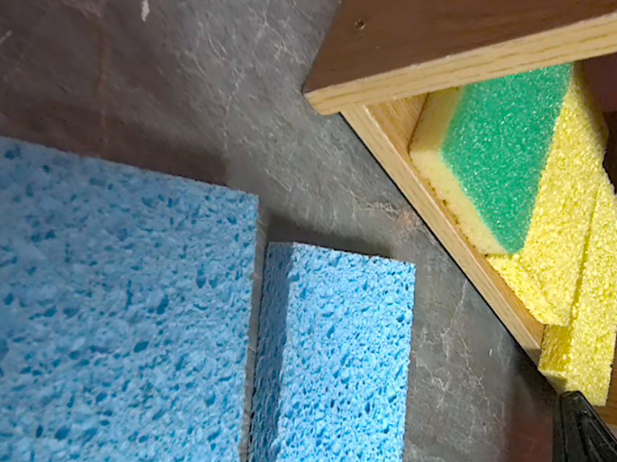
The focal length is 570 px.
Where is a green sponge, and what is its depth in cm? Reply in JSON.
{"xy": [482, 136], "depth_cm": 22.5}
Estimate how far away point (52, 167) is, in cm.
12.9
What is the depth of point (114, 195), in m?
0.140
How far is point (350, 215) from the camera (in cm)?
23.1
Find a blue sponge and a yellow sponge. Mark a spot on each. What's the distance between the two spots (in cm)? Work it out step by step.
Blue sponge: pixel (110, 259), depth ≈ 14.0 cm
Yellow sponge: pixel (538, 269), depth ≈ 27.9 cm
Difference in the image plane ≈ 16.2 cm
Depth difference = 27.9 − 14.0 = 13.9 cm
Total distance = √(difference in the image plane² + depth difference²) = √(16.2² + 13.9²) = 21.3 cm
